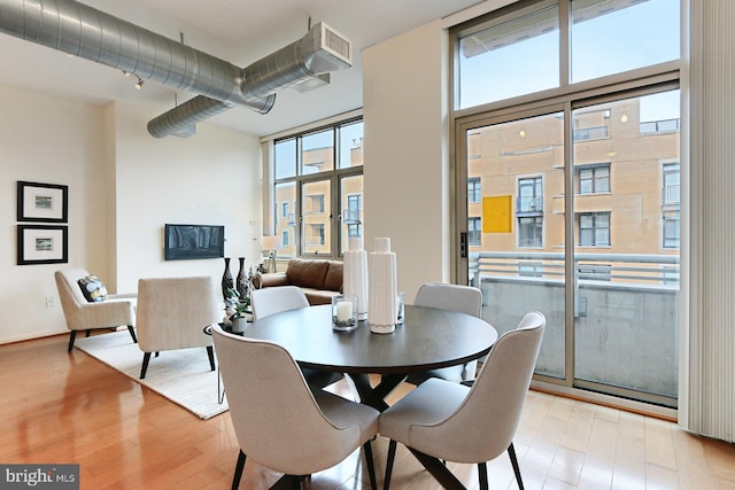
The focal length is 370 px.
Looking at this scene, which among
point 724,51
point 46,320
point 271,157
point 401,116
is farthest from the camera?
point 271,157

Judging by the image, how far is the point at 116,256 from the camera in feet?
16.0

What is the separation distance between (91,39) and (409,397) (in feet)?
10.3

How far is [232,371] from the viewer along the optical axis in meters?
1.24

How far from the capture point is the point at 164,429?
232cm

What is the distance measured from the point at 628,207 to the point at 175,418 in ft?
11.3

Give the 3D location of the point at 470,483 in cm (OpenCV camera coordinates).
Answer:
(50, 117, 180)

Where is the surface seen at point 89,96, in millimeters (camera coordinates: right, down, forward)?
(-3539, -1882, 4652)

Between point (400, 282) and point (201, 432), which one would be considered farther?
point (400, 282)

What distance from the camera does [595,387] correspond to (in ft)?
8.89

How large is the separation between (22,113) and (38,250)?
1659mm

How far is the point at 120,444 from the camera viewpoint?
215cm

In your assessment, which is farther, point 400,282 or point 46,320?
point 46,320

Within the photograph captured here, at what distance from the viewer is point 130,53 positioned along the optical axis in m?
2.75

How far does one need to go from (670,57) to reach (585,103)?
20.2 inches

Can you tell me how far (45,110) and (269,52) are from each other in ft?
10.5

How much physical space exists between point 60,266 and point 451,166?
498 centimetres

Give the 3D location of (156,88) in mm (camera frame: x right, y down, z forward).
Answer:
(-2570, -1905, 4465)

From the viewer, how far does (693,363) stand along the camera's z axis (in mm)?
2191

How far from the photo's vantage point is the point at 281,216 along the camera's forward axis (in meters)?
6.51

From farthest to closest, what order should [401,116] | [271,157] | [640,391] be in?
[271,157], [401,116], [640,391]

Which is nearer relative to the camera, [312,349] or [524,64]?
[312,349]

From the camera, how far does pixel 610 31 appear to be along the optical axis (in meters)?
2.62
